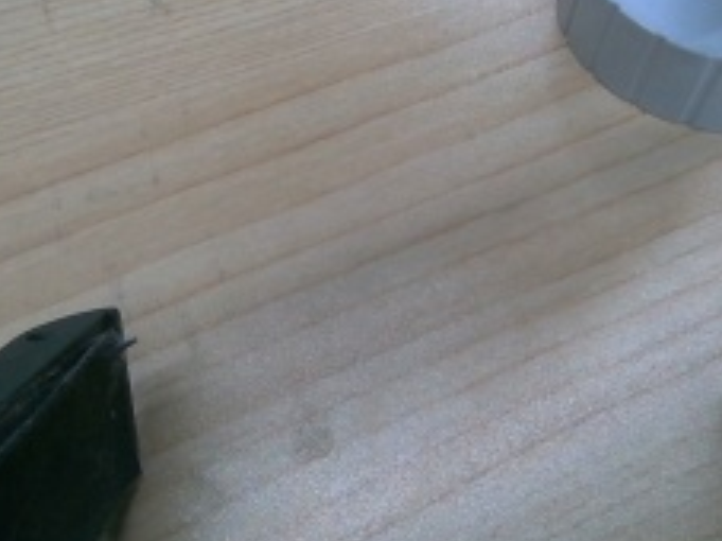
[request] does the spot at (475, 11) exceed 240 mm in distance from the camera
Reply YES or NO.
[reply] NO
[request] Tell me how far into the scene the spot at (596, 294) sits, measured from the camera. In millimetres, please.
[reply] 104 mm
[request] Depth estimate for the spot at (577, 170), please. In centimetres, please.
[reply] 11 cm
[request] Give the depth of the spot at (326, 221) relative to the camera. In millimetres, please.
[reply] 112 mm
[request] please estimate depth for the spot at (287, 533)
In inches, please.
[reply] 4 in
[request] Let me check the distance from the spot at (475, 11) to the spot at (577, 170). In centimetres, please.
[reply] 4 cm
